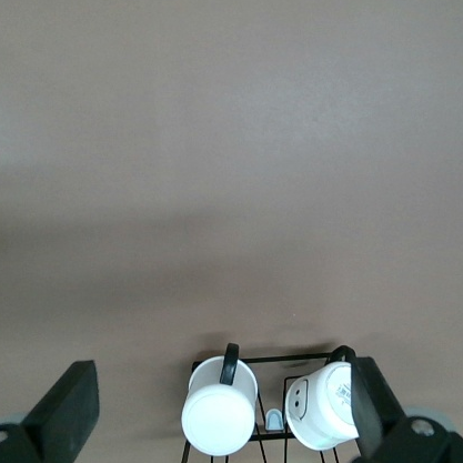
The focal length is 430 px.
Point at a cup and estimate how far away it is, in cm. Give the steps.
Location: (220, 404)
Edge pixels: (187, 397), (255, 402)
Size in pixels = √((255 − 187)² + (402 − 397)²) = 68 px
True size ≈ 8.2 cm
Depth = focal length × true size / size in pixels = 430 × 8.2 / 68 = 51.9 cm
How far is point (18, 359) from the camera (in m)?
0.644
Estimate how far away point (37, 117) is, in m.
0.596
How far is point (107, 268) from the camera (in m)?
0.626
